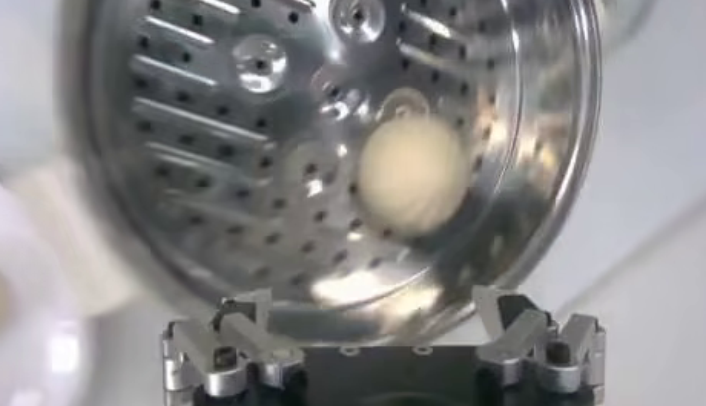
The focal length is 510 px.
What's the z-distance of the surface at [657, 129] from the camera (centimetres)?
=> Its depth is about 60.0 centimetres.
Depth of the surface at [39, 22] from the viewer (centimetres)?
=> Estimated at 40.3 centimetres.
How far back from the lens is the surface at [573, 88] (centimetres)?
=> It's roughly 32.2 centimetres from the lens.
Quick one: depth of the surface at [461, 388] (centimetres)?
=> The surface at [461, 388] sits about 14.3 centimetres away.
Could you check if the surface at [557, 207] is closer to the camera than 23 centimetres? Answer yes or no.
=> no
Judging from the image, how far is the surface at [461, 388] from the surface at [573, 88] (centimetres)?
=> I'd say 24.4 centimetres.
